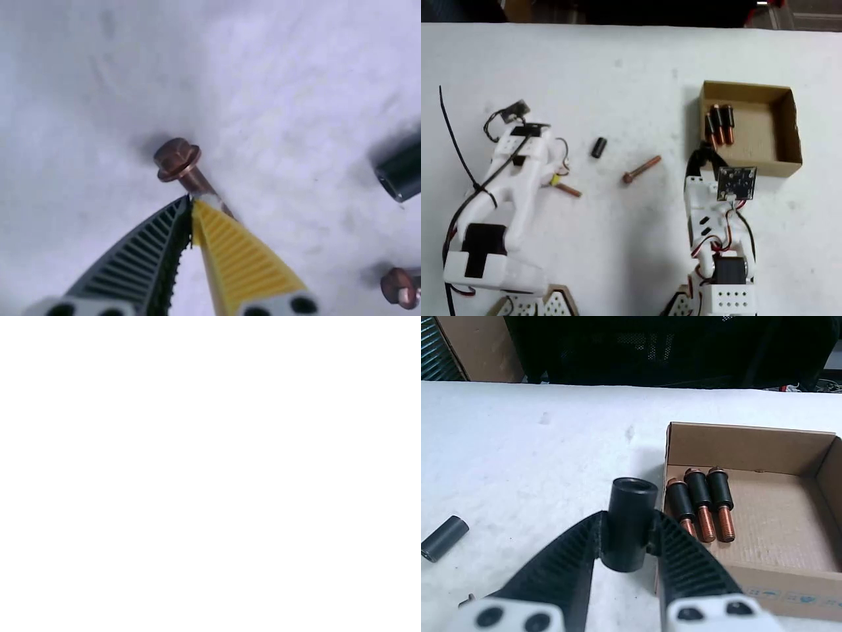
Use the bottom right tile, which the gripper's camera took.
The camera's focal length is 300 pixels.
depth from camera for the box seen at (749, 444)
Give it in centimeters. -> Around 27.8 centimeters.
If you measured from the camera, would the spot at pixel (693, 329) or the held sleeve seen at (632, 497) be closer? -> The held sleeve seen at (632, 497).
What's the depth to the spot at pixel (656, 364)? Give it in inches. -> Around 22.5 inches.
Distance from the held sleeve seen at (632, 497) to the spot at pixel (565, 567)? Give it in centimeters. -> Around 4.1 centimeters.
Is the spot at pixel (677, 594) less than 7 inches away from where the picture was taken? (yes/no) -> Yes.
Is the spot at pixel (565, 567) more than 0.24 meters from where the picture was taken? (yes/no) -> No.
